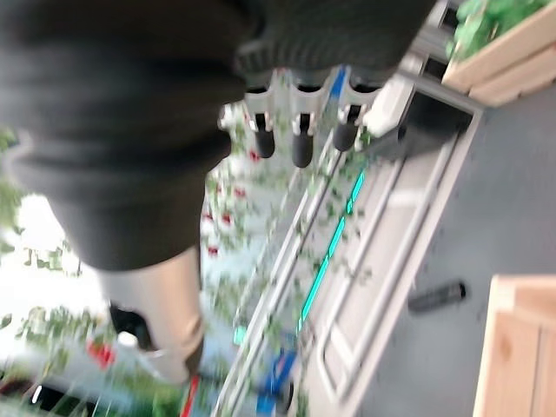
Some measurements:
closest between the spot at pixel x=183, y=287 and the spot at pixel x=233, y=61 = spot at pixel x=233, y=61
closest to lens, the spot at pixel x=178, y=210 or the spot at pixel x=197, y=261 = spot at pixel x=178, y=210
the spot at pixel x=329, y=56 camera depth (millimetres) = 81
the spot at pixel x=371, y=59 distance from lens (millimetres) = 86
